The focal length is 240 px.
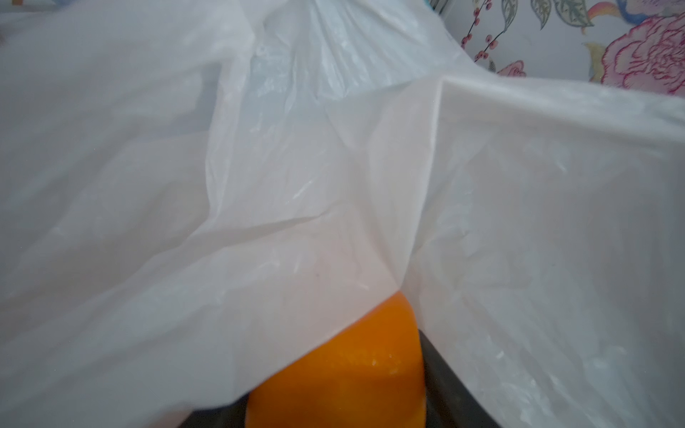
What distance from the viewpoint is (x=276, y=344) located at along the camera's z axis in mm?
79

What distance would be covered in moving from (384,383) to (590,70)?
0.637 m

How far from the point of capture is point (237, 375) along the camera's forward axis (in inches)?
2.85

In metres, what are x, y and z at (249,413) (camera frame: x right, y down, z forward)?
(-0.025, 0.053, 0.066)

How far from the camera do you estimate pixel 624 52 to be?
39.6 centimetres

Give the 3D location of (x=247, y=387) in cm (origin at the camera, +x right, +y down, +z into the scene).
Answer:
(-2.5, 4.6, 6.6)

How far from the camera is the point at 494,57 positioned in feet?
1.820

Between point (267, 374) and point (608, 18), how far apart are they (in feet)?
2.189

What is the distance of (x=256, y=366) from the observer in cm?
7.4

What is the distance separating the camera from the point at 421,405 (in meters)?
0.069

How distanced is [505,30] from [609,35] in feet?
0.581

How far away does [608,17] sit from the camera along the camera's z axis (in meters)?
0.398

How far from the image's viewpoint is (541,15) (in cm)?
46.7

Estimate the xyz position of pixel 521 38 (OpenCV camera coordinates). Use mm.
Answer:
(383, -332, 503)

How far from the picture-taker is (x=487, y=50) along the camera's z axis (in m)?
0.563
